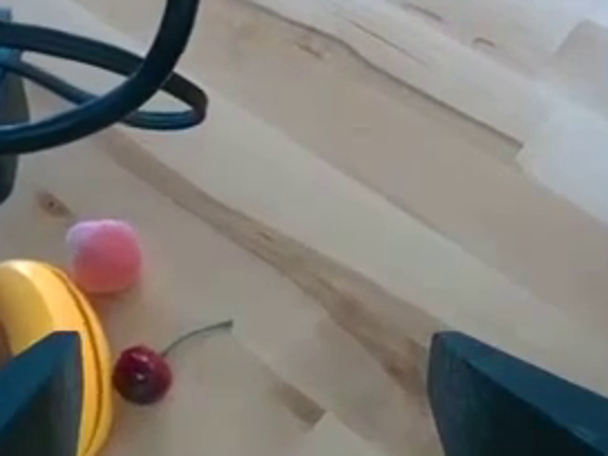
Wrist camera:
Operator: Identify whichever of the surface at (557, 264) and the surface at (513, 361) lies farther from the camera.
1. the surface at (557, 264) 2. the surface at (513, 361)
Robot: 1.
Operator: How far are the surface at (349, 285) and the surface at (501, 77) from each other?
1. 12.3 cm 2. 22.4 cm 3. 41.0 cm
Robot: 1.
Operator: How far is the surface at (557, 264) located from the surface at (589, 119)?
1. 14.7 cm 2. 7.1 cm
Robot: 2.
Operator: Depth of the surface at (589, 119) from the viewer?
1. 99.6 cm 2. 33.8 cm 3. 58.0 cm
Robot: 2.
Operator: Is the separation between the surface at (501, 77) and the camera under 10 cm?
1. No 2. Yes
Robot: 1.
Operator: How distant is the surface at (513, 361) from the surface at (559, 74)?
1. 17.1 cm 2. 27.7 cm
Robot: 2.
